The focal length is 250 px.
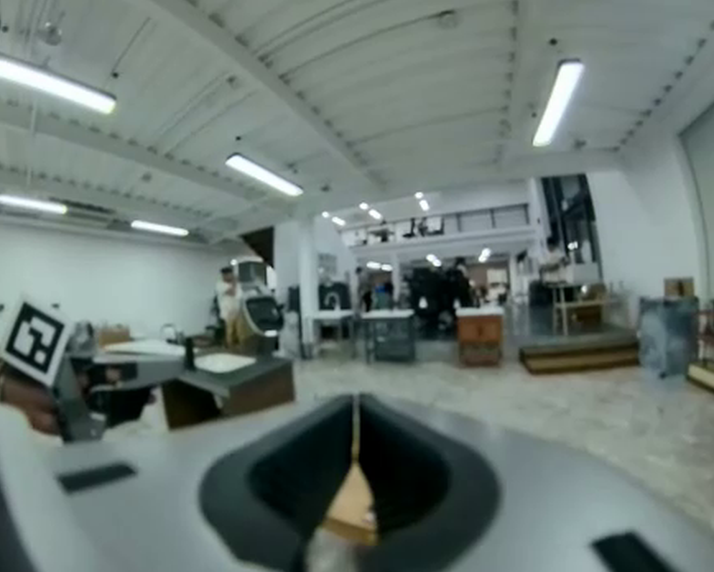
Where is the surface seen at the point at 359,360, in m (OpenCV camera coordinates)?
(0.042, 1.259, 4.057)

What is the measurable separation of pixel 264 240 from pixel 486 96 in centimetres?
533.7

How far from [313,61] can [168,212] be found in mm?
4191

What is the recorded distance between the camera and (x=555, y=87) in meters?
1.234

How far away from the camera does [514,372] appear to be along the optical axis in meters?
2.748

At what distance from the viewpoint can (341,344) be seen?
435.6 cm

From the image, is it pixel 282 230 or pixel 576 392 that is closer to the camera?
pixel 576 392

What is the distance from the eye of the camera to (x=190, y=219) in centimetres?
441.0

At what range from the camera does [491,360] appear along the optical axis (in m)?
3.194

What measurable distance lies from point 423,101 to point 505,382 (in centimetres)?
315.4

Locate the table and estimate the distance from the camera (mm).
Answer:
(232,383), 1050 mm

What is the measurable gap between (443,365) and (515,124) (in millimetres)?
3271

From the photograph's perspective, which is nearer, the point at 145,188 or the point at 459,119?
the point at 459,119

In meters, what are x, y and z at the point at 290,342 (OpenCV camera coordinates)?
(-1.214, 1.042, 4.376)

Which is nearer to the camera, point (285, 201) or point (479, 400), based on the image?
point (479, 400)

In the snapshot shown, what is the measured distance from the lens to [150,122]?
176.9 centimetres

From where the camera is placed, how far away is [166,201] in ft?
12.132

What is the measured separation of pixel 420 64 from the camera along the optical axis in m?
1.549
